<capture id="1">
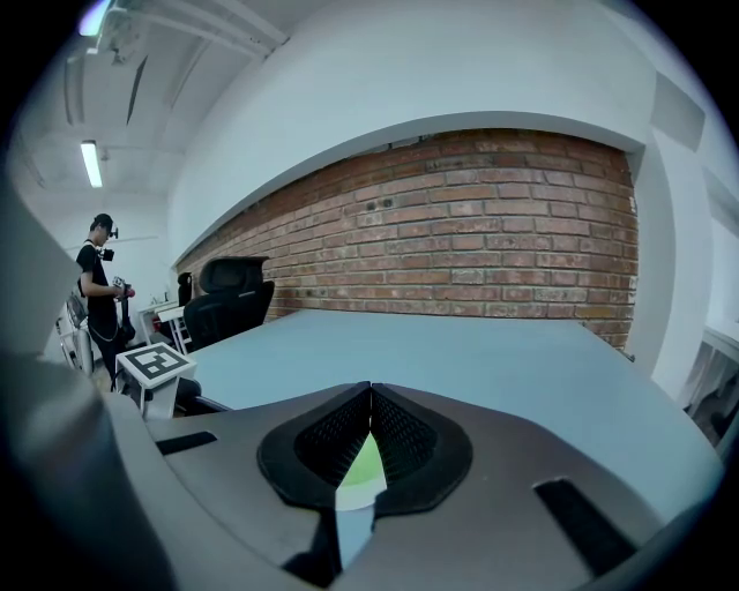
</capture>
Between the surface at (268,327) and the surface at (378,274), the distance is 49.0 cm.
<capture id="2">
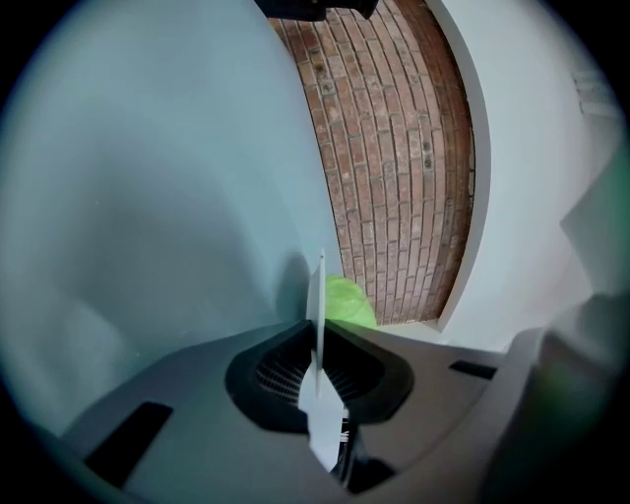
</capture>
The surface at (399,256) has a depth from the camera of 68.2 cm.
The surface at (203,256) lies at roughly 7.7 cm from the camera.
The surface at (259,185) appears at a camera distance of 13.9 cm.
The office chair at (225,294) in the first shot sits 58.0 cm from the camera.
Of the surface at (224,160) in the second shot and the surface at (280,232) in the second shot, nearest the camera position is the surface at (224,160) in the second shot.
